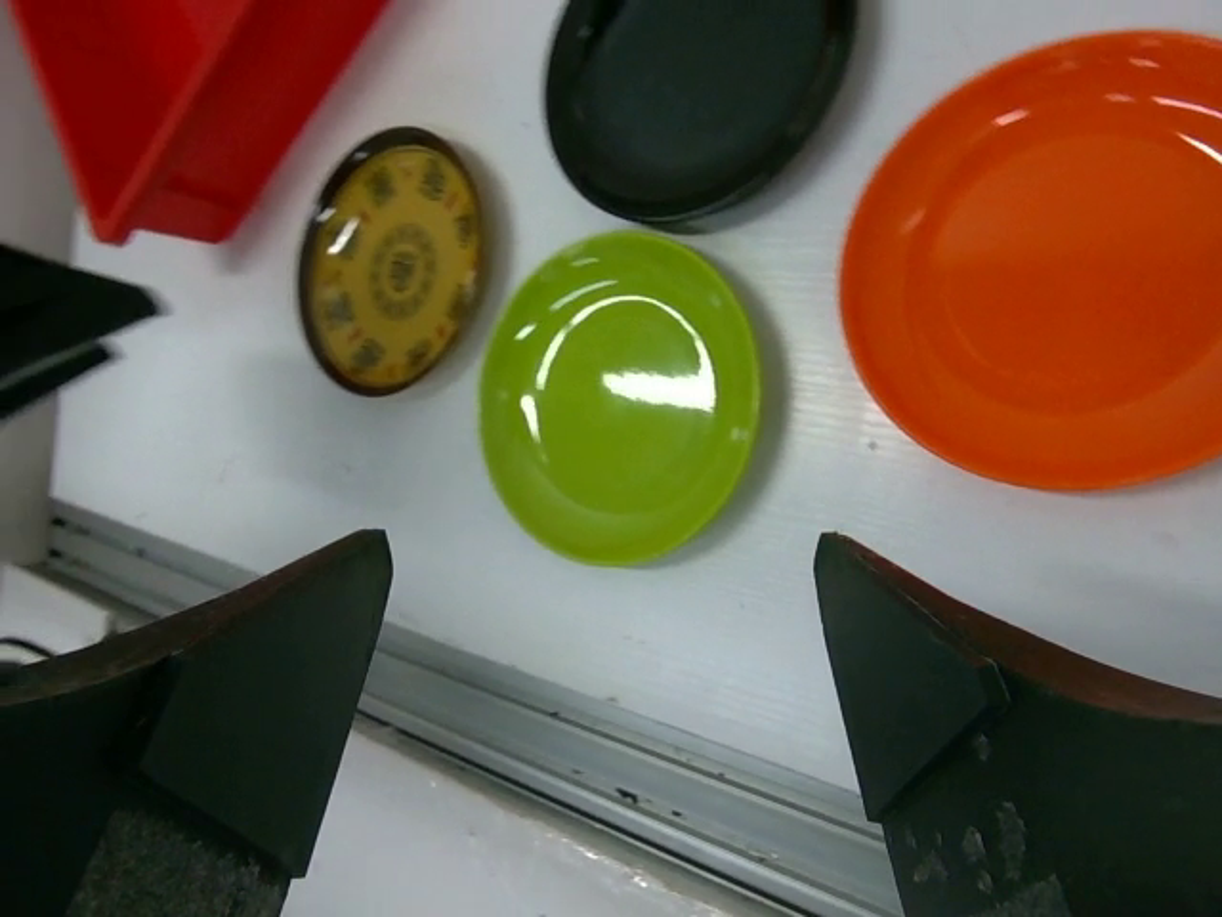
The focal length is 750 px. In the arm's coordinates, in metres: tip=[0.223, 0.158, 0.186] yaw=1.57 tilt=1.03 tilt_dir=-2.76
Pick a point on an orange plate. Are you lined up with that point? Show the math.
Orange plate: pixel (1033, 272)
Spot straight below the gripper: (852, 520)
Error right in the picture ≈ 0.066 m
Error up in the picture ≈ 0.089 m
Picture right, in the arm's axes = (cos(yaw), sin(yaw)) = (cos(1.57), sin(1.57)) = (0.001, 1.000)
Picture up, in the arm's axes = (-sin(yaw), cos(yaw)) = (-1.000, 0.001)
Move = error right × picture right + error up × picture up = 0.066 × (0.001, 1.000) + 0.089 × (-1.000, 0.001) = (-0.089, 0.066) m
Target = tip + move = (0.223, 0.158) + (-0.089, 0.066) = (0.134, 0.224) m
Distance to move = √((-0.089)² + 0.066²) = 0.111 m
Lined up (within 0.02 m)? 0.111 ≥ 0.02, so no
